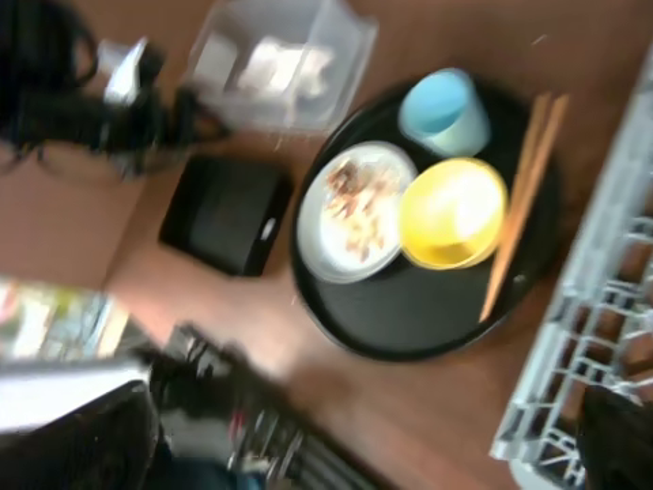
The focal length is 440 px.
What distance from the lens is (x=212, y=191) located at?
0.780 meters

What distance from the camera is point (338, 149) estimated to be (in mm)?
647

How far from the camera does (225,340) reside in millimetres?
694

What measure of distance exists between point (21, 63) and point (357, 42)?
0.450m

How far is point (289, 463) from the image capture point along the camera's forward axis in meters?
0.532

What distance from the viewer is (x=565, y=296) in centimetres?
31.9

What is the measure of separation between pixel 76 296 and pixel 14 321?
65.36 inches

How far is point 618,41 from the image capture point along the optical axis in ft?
1.431

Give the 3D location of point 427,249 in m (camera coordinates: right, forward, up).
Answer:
(0.113, 0.484, -0.005)

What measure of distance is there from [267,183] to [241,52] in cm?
34.0

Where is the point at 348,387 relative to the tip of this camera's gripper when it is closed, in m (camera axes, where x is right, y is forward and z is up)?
(0.020, 0.435, -0.136)

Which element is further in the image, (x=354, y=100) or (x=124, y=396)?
(x=354, y=100)

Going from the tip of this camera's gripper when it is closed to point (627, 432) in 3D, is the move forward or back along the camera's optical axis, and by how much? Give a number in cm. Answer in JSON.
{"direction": "back", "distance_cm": 2.2}

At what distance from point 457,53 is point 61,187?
77.0 cm

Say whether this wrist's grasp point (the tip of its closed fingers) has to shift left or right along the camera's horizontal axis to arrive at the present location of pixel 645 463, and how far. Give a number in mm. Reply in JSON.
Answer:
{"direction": "right", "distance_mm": 45}

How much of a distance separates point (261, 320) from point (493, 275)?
0.349 meters

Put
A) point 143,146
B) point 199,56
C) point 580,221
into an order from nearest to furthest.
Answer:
point 580,221 → point 143,146 → point 199,56

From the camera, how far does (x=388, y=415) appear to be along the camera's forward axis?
19.18 inches

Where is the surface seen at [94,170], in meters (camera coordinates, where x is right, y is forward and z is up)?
(-0.463, 0.923, 0.149)

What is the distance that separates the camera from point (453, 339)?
1.516 feet

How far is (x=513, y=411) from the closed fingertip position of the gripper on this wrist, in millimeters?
300

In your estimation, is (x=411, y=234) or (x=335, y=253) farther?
(x=335, y=253)

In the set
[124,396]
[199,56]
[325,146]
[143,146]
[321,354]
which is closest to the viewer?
[124,396]

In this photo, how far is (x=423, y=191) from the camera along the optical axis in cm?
49.6

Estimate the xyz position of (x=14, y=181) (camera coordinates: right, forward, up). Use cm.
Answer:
(-56.1, 84.0, 11.4)

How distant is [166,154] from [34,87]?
0.139 metres

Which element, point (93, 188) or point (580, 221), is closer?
point (580, 221)
